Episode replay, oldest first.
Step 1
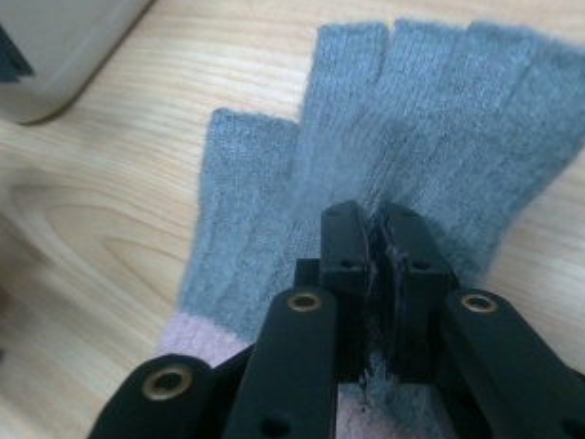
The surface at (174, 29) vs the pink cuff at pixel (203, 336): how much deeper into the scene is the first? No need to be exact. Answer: That's about 11 cm.
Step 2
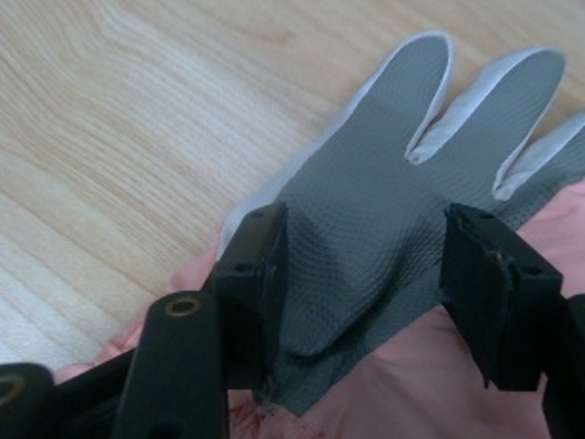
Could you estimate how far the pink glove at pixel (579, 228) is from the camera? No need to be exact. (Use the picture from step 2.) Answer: It's 11 cm away.
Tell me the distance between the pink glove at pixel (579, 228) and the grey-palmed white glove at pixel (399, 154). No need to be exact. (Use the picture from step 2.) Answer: Straight line: 6 cm.
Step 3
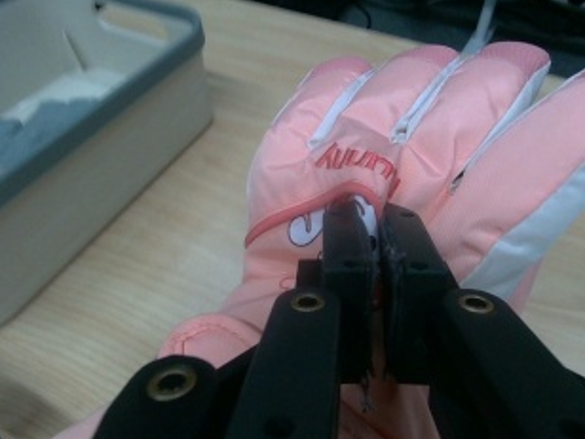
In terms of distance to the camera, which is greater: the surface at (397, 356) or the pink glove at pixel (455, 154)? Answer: The pink glove at pixel (455, 154) is farther.
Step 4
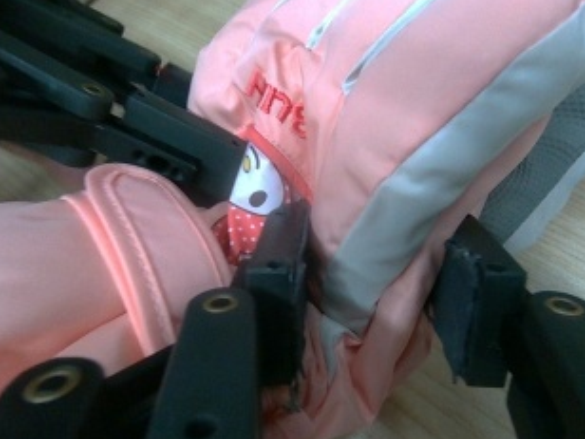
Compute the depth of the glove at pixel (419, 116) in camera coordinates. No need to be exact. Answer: About 7 cm.
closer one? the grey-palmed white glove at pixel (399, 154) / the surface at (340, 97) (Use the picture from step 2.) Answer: Pretty sure it's the grey-palmed white glove at pixel (399, 154).
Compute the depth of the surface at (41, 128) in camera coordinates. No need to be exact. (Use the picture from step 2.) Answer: 14 cm from the camera.
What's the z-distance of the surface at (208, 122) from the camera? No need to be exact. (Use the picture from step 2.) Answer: I'd say 14 cm.
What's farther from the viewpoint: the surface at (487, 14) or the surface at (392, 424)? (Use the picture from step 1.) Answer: It would be the surface at (487, 14).
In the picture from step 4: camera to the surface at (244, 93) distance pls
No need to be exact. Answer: I'd estimate 10 cm.
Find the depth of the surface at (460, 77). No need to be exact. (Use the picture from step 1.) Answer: Looks like 10 cm.
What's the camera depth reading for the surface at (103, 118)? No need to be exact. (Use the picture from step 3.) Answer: Depth: 26 cm.
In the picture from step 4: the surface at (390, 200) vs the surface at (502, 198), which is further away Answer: The more distant is the surface at (502, 198).
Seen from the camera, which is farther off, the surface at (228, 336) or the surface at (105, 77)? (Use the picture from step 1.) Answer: Probably the surface at (105, 77).
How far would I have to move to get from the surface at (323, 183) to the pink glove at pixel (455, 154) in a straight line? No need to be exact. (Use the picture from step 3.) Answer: approx 4 cm
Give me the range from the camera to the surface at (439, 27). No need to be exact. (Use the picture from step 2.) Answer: Depth: 16 cm.
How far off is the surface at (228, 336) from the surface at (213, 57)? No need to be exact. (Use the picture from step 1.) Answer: About 15 cm apart.
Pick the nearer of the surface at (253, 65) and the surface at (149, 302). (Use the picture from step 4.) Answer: The nearer one is the surface at (149, 302).
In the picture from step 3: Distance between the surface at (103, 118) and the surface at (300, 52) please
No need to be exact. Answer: Approximately 25 cm.
